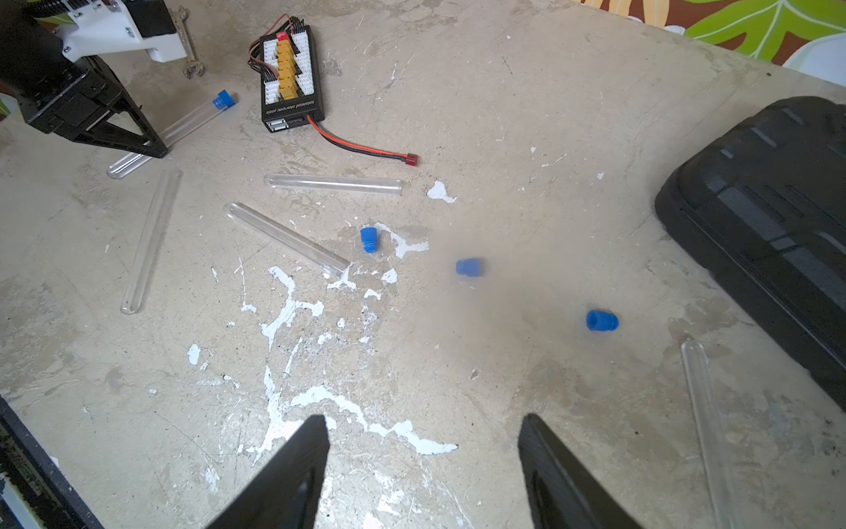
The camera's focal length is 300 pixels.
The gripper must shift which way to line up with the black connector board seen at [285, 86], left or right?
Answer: Left, as far as I can tell.
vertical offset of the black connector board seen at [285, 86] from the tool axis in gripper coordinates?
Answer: Shift 106 mm up.
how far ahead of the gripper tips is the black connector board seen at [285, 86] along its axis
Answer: About 328 mm.
